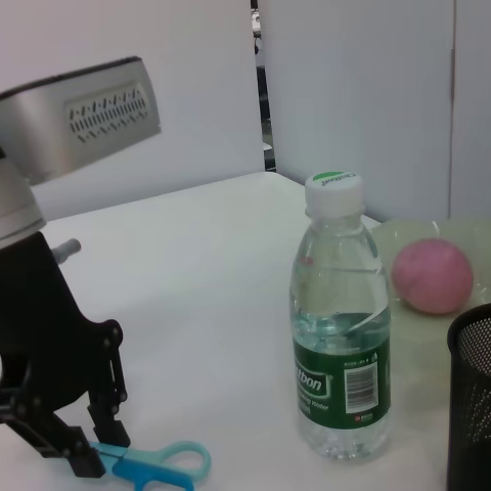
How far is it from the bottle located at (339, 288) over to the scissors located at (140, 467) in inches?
6.8in

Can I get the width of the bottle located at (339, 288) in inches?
2.2in

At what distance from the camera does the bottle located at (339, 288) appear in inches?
13.7in

